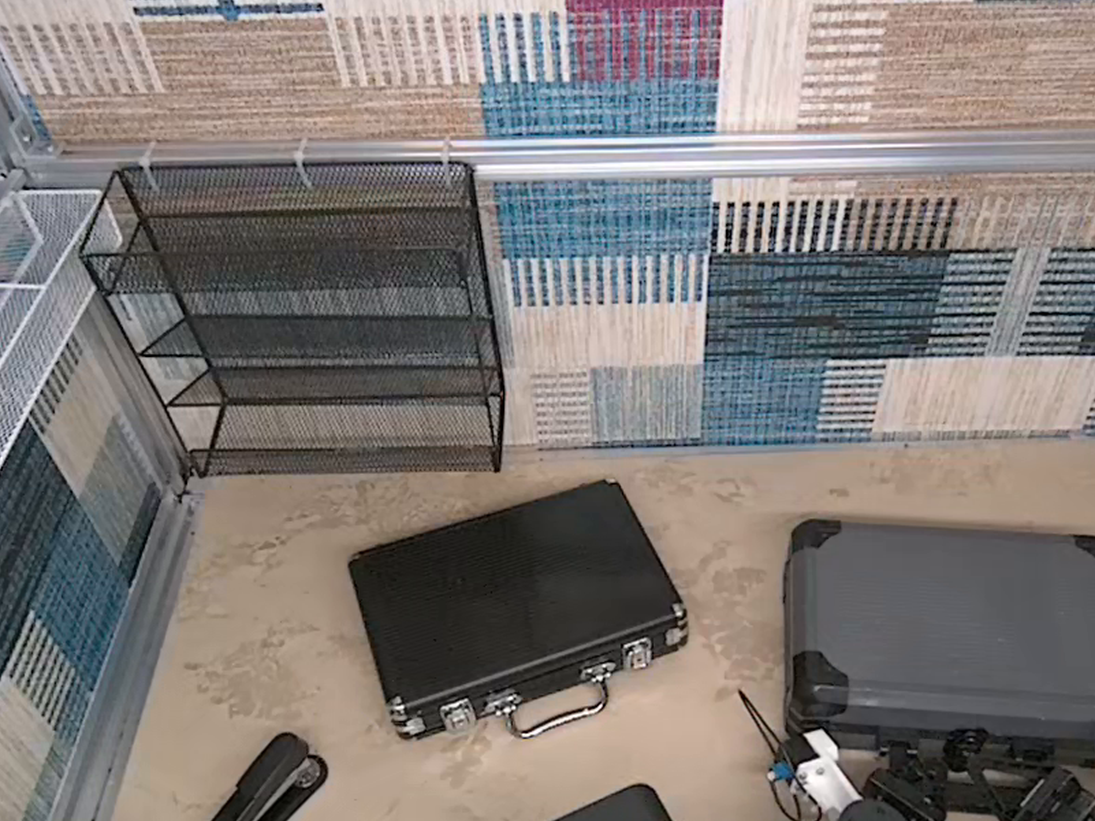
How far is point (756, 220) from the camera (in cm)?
104.1
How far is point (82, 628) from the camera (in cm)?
107.1
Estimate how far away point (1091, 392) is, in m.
1.220
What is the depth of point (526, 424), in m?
1.233
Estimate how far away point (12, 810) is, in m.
0.942
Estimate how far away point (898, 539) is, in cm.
100.4
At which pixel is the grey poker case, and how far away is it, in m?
(1019, 642), 0.938 m
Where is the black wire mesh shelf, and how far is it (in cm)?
(283, 319), 111.3 cm
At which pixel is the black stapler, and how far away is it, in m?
(274, 791), 0.923 m
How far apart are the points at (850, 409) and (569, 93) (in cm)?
50.7
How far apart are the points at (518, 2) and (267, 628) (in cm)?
64.5
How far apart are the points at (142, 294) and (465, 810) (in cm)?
63.4
